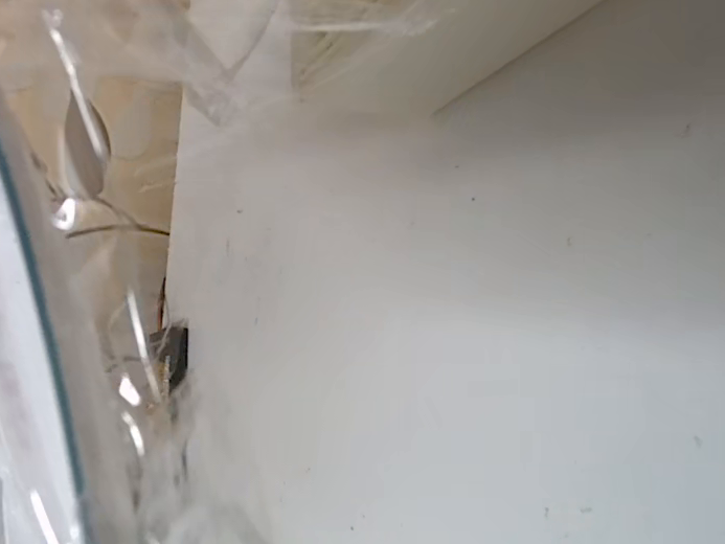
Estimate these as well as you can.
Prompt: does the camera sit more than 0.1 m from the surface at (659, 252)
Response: yes

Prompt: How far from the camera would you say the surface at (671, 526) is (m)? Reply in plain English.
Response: The surface at (671, 526) has a depth from the camera of 0.270 m.

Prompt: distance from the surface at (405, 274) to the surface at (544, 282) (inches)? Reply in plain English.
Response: Straight-line distance, the surface at (405, 274) to the surface at (544, 282): 3.2 in.

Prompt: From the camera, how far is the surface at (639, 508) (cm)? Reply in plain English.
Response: The surface at (639, 508) has a depth from the camera of 27.9 cm.

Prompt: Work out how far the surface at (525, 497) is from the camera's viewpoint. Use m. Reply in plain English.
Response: The z-distance from the camera to the surface at (525, 497) is 0.313 m.

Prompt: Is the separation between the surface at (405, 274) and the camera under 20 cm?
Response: no

